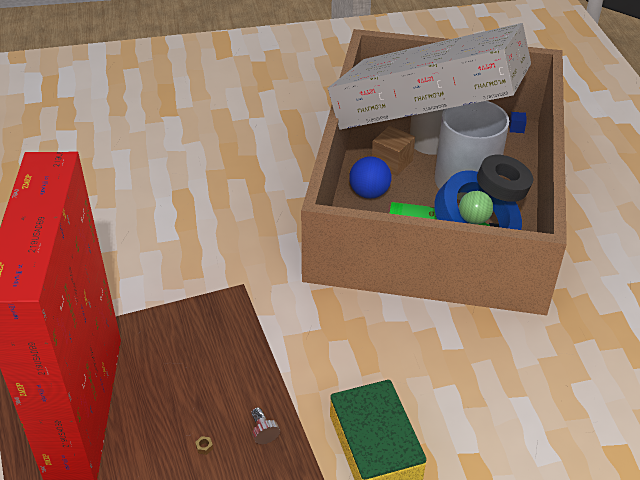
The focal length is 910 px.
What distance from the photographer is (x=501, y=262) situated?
1.045 metres

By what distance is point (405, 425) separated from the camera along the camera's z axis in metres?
0.931

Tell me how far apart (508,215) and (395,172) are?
20.3 centimetres

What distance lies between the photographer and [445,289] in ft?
3.582

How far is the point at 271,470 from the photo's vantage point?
935 millimetres

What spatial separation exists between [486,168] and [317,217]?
0.226 meters

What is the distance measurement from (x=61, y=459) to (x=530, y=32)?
1067 millimetres

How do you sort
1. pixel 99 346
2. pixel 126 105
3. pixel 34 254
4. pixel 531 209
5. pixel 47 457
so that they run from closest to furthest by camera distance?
pixel 34 254 → pixel 47 457 → pixel 99 346 → pixel 531 209 → pixel 126 105

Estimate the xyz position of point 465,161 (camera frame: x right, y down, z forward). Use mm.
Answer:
(190, -103, 1189)

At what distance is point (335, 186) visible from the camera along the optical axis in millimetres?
1236

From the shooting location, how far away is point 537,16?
1.587 metres

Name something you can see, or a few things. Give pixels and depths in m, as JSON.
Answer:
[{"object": "bolt", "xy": [264, 428], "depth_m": 0.938}, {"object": "sponge", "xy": [376, 433], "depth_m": 0.924}]

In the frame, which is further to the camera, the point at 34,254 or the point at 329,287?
the point at 329,287

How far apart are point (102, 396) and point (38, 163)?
261 mm

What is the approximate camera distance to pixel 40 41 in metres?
2.929

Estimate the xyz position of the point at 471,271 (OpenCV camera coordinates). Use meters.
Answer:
(0.177, 0.037, 1.063)

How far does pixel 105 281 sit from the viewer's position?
975 millimetres

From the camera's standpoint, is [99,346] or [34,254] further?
[99,346]
